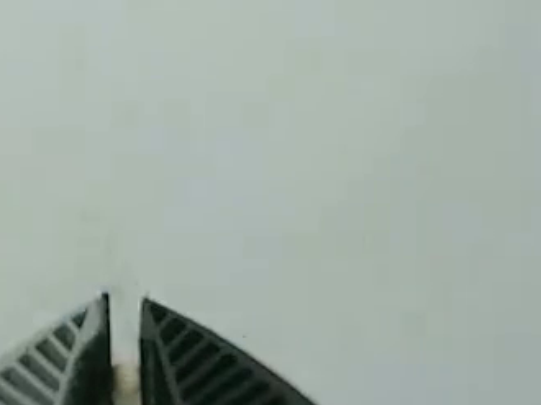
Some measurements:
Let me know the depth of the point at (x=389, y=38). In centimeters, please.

45.9 cm

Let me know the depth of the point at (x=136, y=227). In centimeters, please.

48.9 cm

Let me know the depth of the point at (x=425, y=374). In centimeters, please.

49.7 cm

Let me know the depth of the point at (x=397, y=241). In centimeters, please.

48.2 cm

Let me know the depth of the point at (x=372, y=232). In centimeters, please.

48.2 cm

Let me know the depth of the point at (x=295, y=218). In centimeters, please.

48.3 cm

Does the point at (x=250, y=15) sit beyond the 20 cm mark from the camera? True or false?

true

